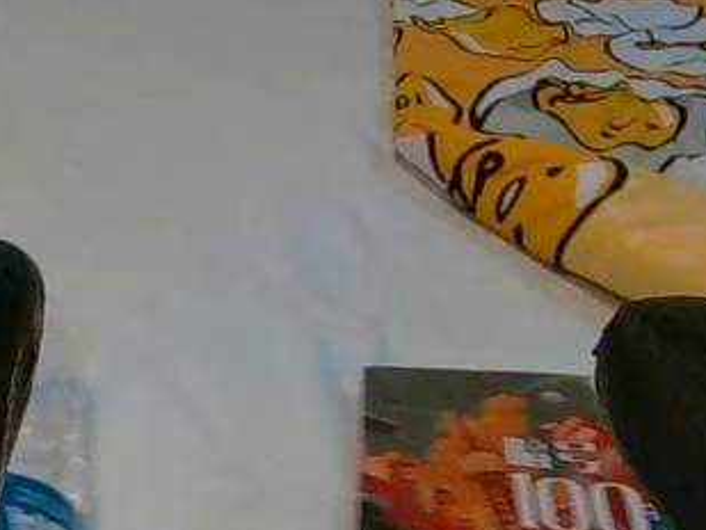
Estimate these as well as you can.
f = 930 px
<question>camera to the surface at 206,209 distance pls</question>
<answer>In camera coordinates, the surface at 206,209 has a depth of 52.0 centimetres.</answer>
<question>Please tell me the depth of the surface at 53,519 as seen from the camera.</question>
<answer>From the lens, the surface at 53,519 is about 26.4 centimetres away.</answer>
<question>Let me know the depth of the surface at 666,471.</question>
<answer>From the viewpoint of this photo, the surface at 666,471 is 9.6 centimetres away.</answer>
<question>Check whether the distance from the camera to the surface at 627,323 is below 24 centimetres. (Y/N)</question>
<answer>Y</answer>
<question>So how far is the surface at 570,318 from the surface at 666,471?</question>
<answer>distance from the surface at 570,318 to the surface at 666,471 is roughly 35.0 centimetres</answer>
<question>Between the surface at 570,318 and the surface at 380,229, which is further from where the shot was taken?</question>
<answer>Between the surface at 380,229 and the surface at 570,318, the object deeper in the scene is the surface at 380,229.</answer>
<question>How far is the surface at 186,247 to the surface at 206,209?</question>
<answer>The straight-line distance between the surface at 186,247 and the surface at 206,209 is 4.7 centimetres.</answer>
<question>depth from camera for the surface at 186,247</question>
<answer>The surface at 186,247 has a depth from the camera of 47.9 centimetres.</answer>
